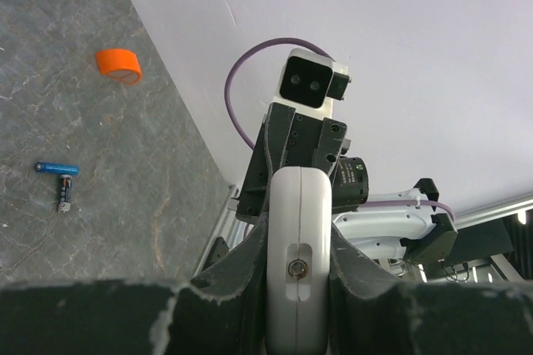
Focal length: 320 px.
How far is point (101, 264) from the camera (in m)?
0.36
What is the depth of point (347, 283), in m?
0.07
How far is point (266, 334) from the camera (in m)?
0.08
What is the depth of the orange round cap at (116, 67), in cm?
47.5
